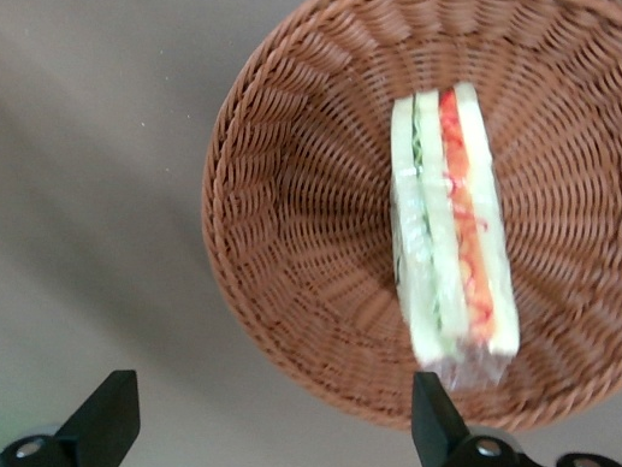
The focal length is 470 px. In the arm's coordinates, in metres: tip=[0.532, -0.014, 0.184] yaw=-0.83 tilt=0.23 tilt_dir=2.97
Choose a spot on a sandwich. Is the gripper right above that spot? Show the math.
Sandwich: pixel (455, 241)
Spot straight below the gripper: (339, 230)
Offset right in the picture ≈ 0.067 m
Offset up in the picture ≈ 0.024 m (measured parallel to the ground, though from here the point appears below the landing spot)
Picture right, in the arm's axes = (cos(yaw), sin(yaw)) = (cos(-0.83), sin(-0.83)) = (0.675, -0.738)
Picture up, in the arm's axes = (-sin(yaw), cos(yaw)) = (0.738, 0.675)
Move = offset right · picture right + offset up · picture up = 0.067 · (0.675, -0.738) + 0.024 · (0.738, 0.675) = (0.063, -0.033) m
Goal = tip + move = (0.532, -0.014) + (0.063, -0.033) = (0.595, -0.047) m
Distance to move = √(0.063² + (-0.033)²) = 0.071 m
Lined up (within 0.02 m)? 0.071 ≥ 0.02, so no
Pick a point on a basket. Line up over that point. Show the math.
Basket: pixel (286, 187)
Spot straight below the gripper: (339, 230)
Offset right in the picture ≈ -0.037 m
Offset up in the picture ≈ 0.030 m
Picture right, in the arm's axes = (cos(yaw), sin(yaw)) = (cos(-0.83), sin(-0.83)) = (0.675, -0.738)
Picture up, in the arm's axes = (-sin(yaw), cos(yaw)) = (0.738, 0.675)
Move = offset right · picture right + offset up · picture up = -0.037 · (0.675, -0.738) + 0.030 · (0.738, 0.675) = (-0.003, 0.048) m
Goal = tip + move = (0.532, -0.014) + (-0.003, 0.048) = (0.529, 0.034) m
Distance to move = √((-0.003)² + 0.048²) = 0.048 m
Lined up to begin with (within 0.02 m)? 0.048 ≥ 0.02, so no
